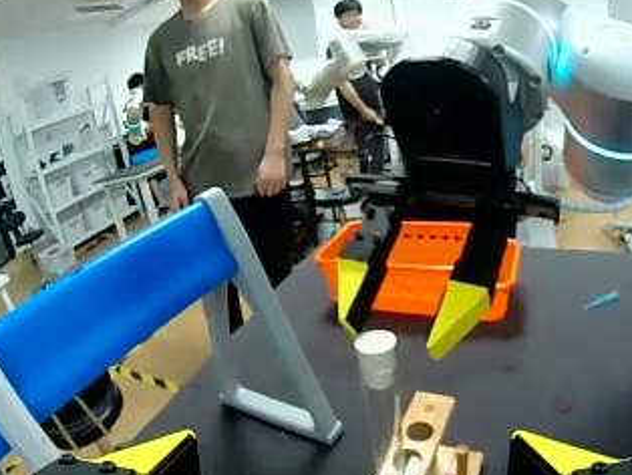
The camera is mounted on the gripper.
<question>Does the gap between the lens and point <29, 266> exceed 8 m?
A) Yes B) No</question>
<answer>B</answer>
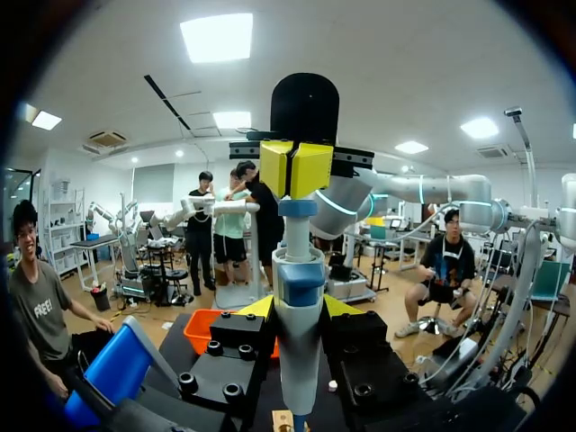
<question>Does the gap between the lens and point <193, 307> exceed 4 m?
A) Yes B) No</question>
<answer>B</answer>
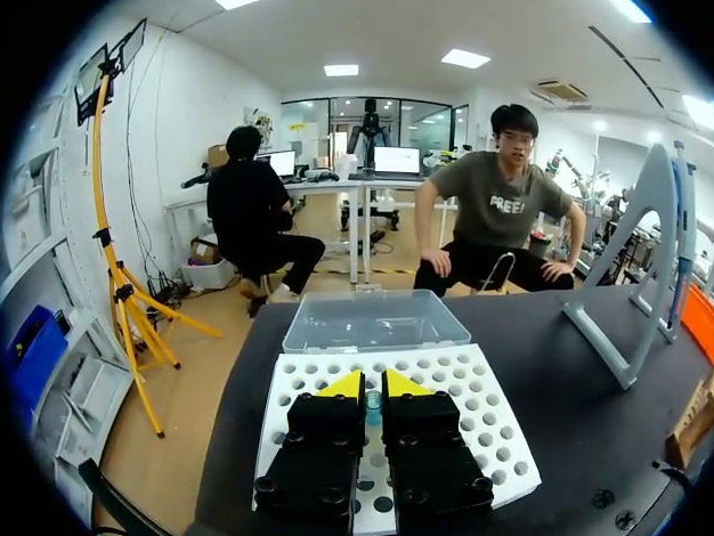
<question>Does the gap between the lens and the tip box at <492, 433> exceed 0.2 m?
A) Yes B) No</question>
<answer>B</answer>
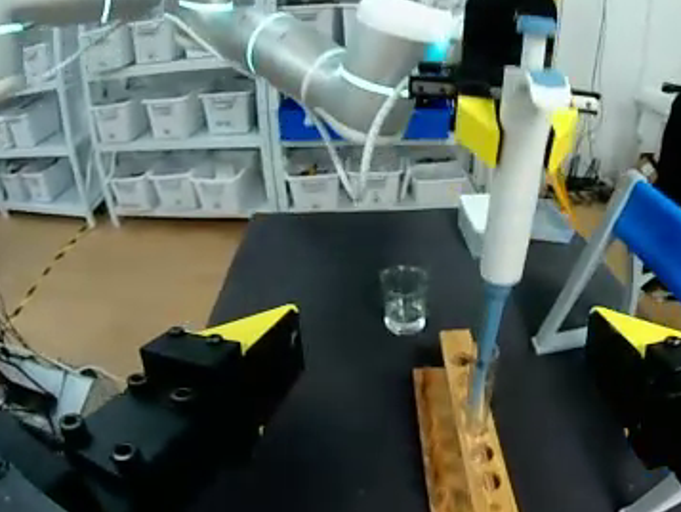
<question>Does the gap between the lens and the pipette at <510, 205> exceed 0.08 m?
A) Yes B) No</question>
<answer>A</answer>
